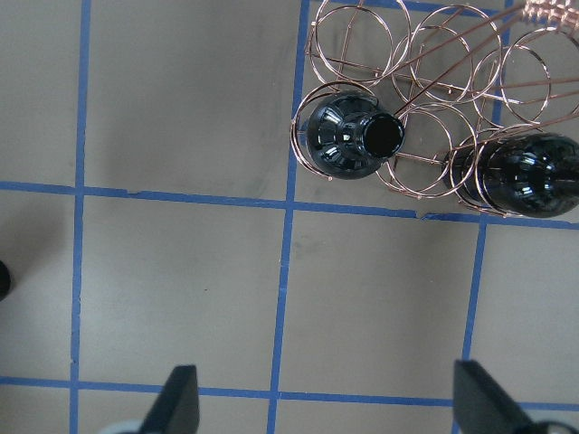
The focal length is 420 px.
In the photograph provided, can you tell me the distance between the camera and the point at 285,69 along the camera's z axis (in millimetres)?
479

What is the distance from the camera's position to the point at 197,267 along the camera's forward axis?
501 millimetres

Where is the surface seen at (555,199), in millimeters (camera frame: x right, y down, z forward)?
(216, -14, 342)

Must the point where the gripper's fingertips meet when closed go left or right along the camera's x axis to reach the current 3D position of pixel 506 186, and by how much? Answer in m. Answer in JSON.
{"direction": "right", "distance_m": 0.175}

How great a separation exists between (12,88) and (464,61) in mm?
516

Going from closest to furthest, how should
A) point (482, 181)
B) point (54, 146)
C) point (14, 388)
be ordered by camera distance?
point (482, 181)
point (54, 146)
point (14, 388)

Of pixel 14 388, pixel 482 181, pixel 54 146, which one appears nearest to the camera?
pixel 482 181

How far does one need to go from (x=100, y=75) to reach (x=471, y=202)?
44.2 cm

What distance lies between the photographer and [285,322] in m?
0.513

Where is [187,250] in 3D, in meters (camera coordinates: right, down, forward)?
(-0.123, 0.039, 0.498)

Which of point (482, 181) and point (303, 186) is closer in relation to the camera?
point (482, 181)

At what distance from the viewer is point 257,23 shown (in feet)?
1.548

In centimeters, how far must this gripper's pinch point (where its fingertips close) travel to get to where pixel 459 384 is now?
4.9

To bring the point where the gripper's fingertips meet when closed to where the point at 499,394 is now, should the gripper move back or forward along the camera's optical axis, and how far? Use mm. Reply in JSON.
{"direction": "back", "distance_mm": 41}

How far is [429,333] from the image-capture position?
52.2 cm

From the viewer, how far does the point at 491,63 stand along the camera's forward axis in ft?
1.603

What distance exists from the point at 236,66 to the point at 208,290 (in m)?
0.263

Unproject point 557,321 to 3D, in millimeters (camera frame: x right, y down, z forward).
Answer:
(335, 131, 527)

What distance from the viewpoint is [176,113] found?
0.479m

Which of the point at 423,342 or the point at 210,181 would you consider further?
the point at 423,342

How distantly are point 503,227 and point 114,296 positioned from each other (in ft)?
1.559

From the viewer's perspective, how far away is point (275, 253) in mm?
503

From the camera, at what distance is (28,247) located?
0.490 meters

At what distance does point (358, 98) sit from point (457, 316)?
1.071ft

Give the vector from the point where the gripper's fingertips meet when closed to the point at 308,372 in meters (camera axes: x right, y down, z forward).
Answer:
(0.009, 0.136, 0.361)

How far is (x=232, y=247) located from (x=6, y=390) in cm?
32.8

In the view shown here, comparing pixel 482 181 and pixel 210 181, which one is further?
pixel 210 181
